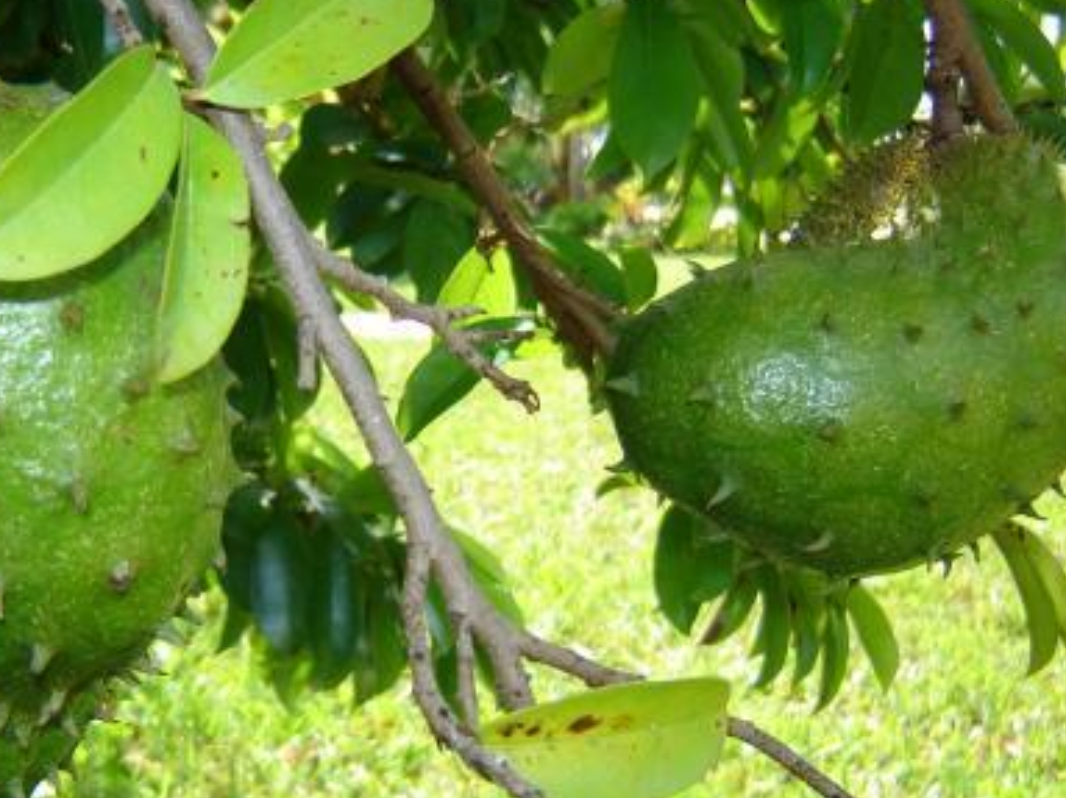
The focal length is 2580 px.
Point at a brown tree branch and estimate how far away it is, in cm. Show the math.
Pixel: (432, 321)
Edges: (313, 243), (541, 401)
Span in the image = sqrt((541 - 313)^2 + (401 - 243)^2) = 277 px
Actual span: about 8.8 cm
Depth = focal length * actual span / span in the image = 2580 * 8.8 / 277 = 82.0 cm
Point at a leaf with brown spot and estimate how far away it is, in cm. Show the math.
Pixel: (616, 743)
Edges: (496, 752), (725, 727)
Span in the image = sqrt((725 - 496)^2 + (752 - 727)^2) = 230 px
Actual span: about 7.1 cm
Depth = focal length * actual span / span in the image = 2580 * 7.1 / 230 = 79.6 cm
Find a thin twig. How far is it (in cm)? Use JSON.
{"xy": [794, 768], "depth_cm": 81.7}
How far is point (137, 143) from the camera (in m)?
0.792
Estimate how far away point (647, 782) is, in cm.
79.9
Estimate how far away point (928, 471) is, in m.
1.025
